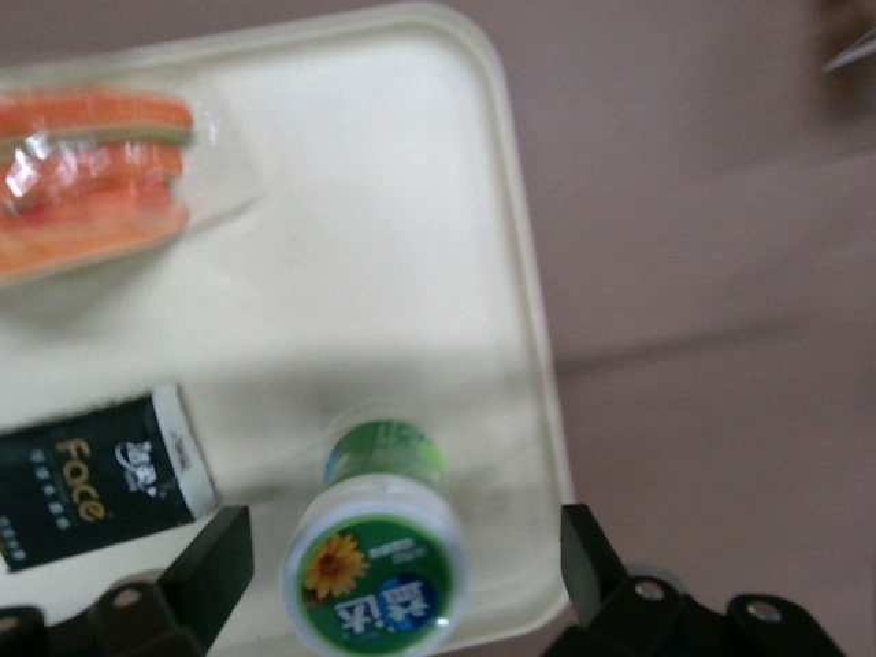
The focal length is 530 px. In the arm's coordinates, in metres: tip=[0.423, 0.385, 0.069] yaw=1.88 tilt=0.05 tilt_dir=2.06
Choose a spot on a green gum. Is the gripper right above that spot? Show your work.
Green gum: pixel (374, 564)
Spot straight below the gripper: (410, 510)
Error right in the picture ~ -0.011 m
Error up in the picture ~ -0.015 m
Picture right, in the arm's axes = (cos(yaw), sin(yaw)) = (cos(1.88), sin(1.88)) = (-0.304, 0.953)
Picture up, in the arm's axes = (-sin(yaw), cos(yaw)) = (-0.953, -0.304)
Move = error right * picture right + error up * picture up = -0.011 * (-0.304, 0.953) + (-0.015) * (-0.953, -0.304) = (0.018, -0.006) m
Target = tip + move = (0.423, 0.385) + (0.018, -0.006) = (0.441, 0.379) m
Length of the move = sqrt(0.018**2 + (-0.006)**2) = 0.019 m
Lined up (within 0.02 m)? 0.019 < 0.02, so yes
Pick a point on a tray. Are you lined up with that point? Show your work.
Tray: pixel (396, 262)
Spot straight below the gripper: (410, 510)
Error right in the picture ~ -0.006 m
Error up in the picture ~ 0.073 m
Picture right, in the arm's axes = (cos(yaw), sin(yaw)) = (cos(1.88), sin(1.88)) = (-0.304, 0.953)
Picture up, in the arm's axes = (-sin(yaw), cos(yaw)) = (-0.953, -0.304)
Move = error right * picture right + error up * picture up = -0.006 * (-0.304, 0.953) + 0.073 * (-0.953, -0.304) = (-0.068, -0.028) m
Target = tip + move = (0.423, 0.385) + (-0.068, -0.028) = (0.355, 0.357) m
Length of the move = sqrt((-0.068)**2 + (-0.028)**2) = 0.074 m
Lined up (within 0.02 m)? 0.074 >= 0.02, so no
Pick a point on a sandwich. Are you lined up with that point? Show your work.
Sandwich: pixel (95, 170)
Spot straight below the gripper: (410, 510)
Error right in the picture ~ -0.099 m
Error up in the picture ~ 0.104 m
Picture right, in the arm's axes = (cos(yaw), sin(yaw)) = (cos(1.88), sin(1.88)) = (-0.304, 0.953)
Picture up, in the arm's axes = (-sin(yaw), cos(yaw)) = (-0.953, -0.304)
Move = error right * picture right + error up * picture up = -0.099 * (-0.304, 0.953) + 0.104 * (-0.953, -0.304) = (-0.069, -0.126) m
Target = tip + move = (0.423, 0.385) + (-0.069, -0.126) = (0.354, 0.259) m
Length of the move = sqrt((-0.069)**2 + (-0.126)**2) = 0.144 m
Lined up (within 0.02 m)? 0.144 >= 0.02, so no
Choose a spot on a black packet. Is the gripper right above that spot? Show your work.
Black packet: pixel (95, 474)
Spot straight below the gripper: (410, 510)
Error right in the picture ~ -0.120 m
Error up in the picture ~ -0.004 m
Picture right, in the arm's axes = (cos(yaw), sin(yaw)) = (cos(1.88), sin(1.88)) = (-0.304, 0.953)
Picture up, in the arm's axes = (-sin(yaw), cos(yaw)) = (-0.953, -0.304)
Move = error right * picture right + error up * picture up = -0.120 * (-0.304, 0.953) + (-0.004) * (-0.953, -0.304) = (0.040, -0.113) m
Target = tip + move = (0.423, 0.385) + (0.040, -0.113) = (0.463, 0.272) m
Length of the move = sqrt(0.040**2 + (-0.113)**2) = 0.120 m
Lined up (within 0.02 m)? 0.120 >= 0.02, so no
